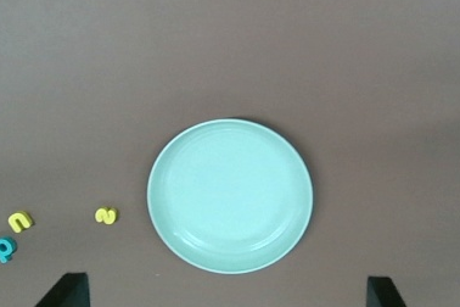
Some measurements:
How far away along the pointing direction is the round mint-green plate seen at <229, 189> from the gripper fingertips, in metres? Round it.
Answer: Close to 0.41m.
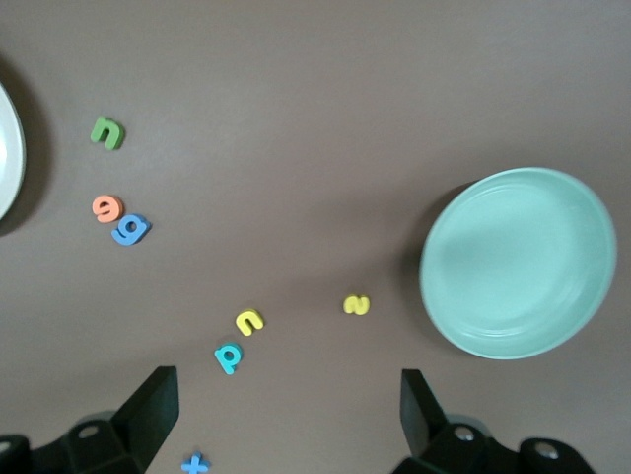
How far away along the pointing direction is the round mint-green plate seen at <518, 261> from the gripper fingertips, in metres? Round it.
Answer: Close to 0.23m.
